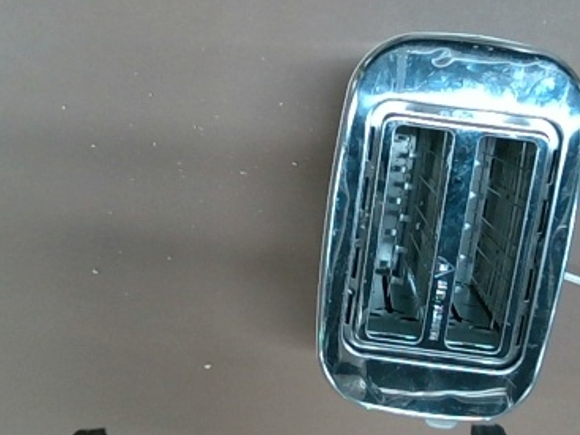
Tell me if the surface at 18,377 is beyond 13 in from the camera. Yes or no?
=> Yes.
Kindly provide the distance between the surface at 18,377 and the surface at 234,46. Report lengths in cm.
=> About 39.4 cm.
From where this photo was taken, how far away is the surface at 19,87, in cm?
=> About 57.6 cm.
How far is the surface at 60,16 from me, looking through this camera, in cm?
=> About 56.0 cm.
